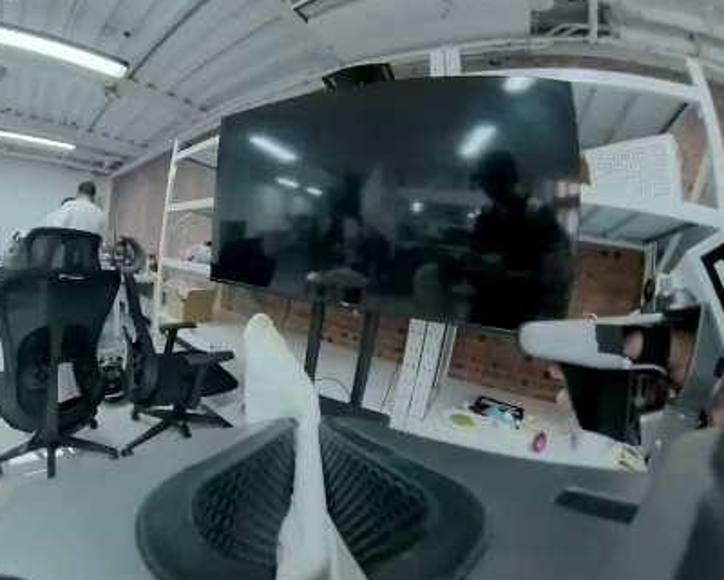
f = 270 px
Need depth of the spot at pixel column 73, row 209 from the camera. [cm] 141.5 cm
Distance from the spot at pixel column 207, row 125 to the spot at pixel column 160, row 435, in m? 2.959 m
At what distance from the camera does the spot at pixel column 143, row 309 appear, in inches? 119.1 in
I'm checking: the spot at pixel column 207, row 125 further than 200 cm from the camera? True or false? true
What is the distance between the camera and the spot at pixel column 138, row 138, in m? 3.049 m
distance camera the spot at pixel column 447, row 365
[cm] 144.3 cm
